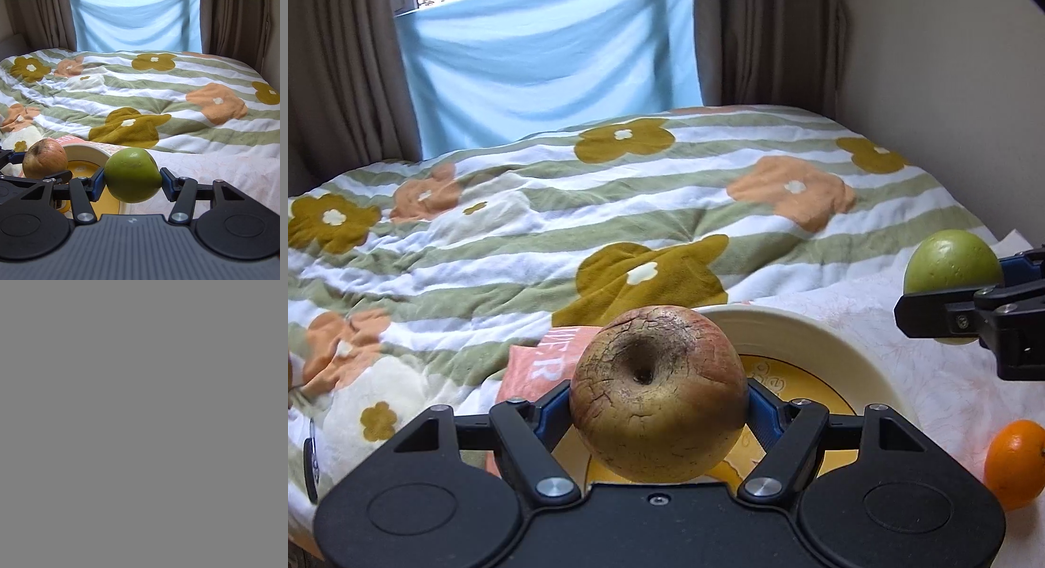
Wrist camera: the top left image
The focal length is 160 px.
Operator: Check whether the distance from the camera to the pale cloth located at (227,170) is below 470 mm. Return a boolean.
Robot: true
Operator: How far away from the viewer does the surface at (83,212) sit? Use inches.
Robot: 2.4 in
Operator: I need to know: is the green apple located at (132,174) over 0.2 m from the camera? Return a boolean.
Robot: false
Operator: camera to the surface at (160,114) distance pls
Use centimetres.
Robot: 63.8 cm
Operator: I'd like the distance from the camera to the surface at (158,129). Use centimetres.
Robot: 55.3 cm
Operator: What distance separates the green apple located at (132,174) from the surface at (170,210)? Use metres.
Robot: 0.136 m
